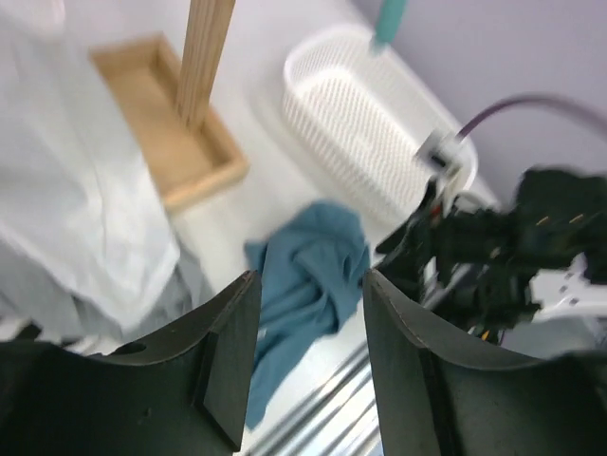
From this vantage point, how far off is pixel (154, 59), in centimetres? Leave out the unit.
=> 54.2
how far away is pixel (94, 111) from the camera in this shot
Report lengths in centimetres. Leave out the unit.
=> 33.3
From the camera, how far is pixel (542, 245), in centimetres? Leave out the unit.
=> 30.5
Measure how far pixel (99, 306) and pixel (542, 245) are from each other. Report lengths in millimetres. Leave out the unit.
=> 394
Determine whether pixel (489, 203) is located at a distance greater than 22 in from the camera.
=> yes
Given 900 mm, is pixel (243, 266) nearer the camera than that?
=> yes
